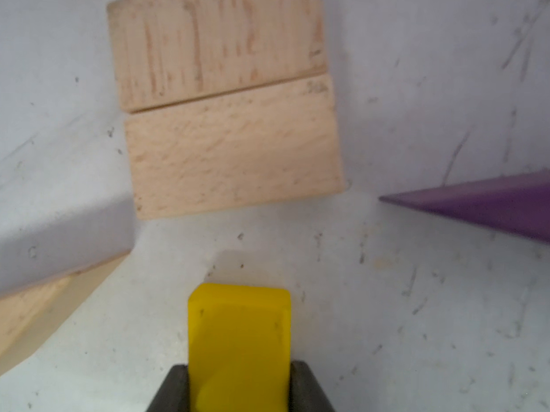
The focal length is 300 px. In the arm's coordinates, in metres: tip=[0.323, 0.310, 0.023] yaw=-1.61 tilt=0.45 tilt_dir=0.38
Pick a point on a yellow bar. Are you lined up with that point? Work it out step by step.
Yellow bar: pixel (239, 318)
Spot straight below the gripper: (238, 381)
Gap right in the image ≈ 0.002 m
Gap up in the image ≈ 0.023 m
Image right, in the arm's axes = (cos(yaw), sin(yaw)) = (cos(-1.61), sin(-1.61)) = (-0.039, -0.999)
Image up, in the arm's axes = (-sin(yaw), cos(yaw)) = (0.999, -0.039)
Move = gap right × image right + gap up × image up = 0.002 × (-0.039, -0.999) + 0.023 × (0.999, -0.039) = (0.023, -0.003) m
New position = tip + move = (0.323, 0.310) + (0.023, -0.003) = (0.346, 0.307) m
Distance to move = √(0.023² + (-0.003)²) = 0.023 m
Lined up (within 0.02 m)? 0.023 ≥ 0.02, so no
